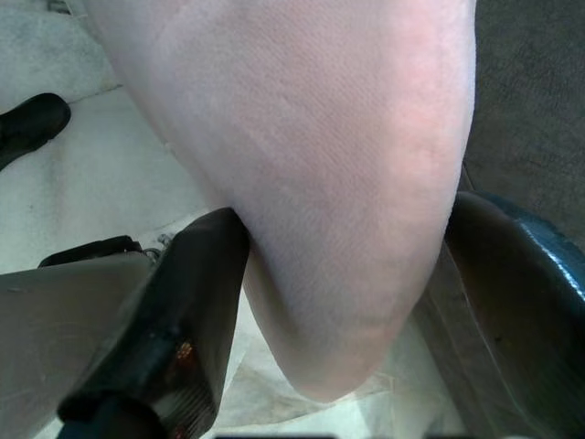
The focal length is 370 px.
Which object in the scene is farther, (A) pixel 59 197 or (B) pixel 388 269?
(A) pixel 59 197

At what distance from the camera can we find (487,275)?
72 millimetres

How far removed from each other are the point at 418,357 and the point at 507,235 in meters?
0.786

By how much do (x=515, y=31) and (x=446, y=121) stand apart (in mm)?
334

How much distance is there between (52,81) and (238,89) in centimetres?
73.9

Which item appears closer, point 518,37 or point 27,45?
point 518,37

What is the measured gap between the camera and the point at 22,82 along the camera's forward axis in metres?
0.638

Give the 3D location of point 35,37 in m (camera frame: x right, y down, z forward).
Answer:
(-0.455, -0.306, 0.644)

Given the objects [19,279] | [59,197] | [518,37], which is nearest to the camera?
[19,279]

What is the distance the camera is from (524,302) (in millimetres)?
64

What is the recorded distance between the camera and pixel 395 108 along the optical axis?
6.4cm

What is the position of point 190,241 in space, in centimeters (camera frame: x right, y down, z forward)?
(-1.9, 0.5, 6.8)

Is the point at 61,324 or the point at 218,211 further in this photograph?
the point at 61,324

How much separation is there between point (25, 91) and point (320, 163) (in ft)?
2.522

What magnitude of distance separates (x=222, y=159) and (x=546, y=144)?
344 millimetres

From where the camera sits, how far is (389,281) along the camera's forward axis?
7.5cm

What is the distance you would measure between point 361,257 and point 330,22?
0.043m

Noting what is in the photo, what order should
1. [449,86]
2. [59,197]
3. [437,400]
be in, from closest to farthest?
1. [449,86]
2. [59,197]
3. [437,400]

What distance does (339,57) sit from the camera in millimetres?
64

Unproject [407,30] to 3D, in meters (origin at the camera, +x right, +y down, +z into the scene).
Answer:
(0.019, -0.031, 0.062)

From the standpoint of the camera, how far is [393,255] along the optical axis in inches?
2.83

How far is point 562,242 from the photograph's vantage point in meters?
0.064

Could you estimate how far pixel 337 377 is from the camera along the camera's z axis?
0.097 meters
